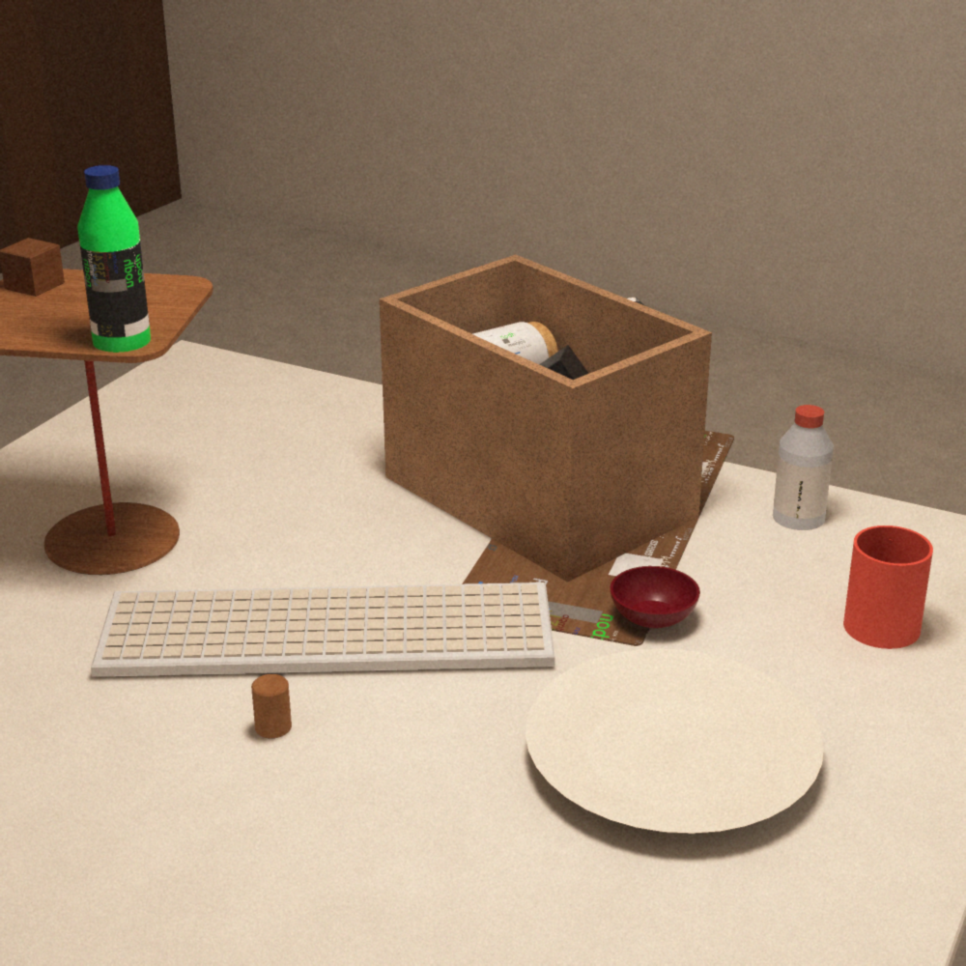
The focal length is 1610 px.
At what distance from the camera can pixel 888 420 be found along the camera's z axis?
3.802 meters

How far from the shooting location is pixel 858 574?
153.7 cm

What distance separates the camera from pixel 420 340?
1.712 meters

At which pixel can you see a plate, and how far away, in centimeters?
(674, 740), 142.4 centimeters

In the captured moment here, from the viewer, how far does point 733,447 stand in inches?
145.06

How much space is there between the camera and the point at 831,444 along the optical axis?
1.720 m

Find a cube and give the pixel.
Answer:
[32,267]

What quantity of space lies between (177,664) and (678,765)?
18.69 inches

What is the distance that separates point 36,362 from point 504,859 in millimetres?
3095

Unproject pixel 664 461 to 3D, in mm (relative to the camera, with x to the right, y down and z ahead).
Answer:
(190, -23, 1690)

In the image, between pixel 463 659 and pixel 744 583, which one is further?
pixel 744 583

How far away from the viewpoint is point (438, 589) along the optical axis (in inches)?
63.44

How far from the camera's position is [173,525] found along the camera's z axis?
1745 mm

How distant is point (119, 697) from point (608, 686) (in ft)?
1.477

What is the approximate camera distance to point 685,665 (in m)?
1.498

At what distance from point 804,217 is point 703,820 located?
9.755 feet

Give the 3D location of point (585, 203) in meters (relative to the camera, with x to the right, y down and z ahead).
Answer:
(0.280, -0.762, 4.394)

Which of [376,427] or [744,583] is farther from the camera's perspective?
[376,427]

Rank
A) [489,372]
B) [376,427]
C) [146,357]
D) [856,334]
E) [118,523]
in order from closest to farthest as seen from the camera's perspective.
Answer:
[146,357], [489,372], [118,523], [376,427], [856,334]
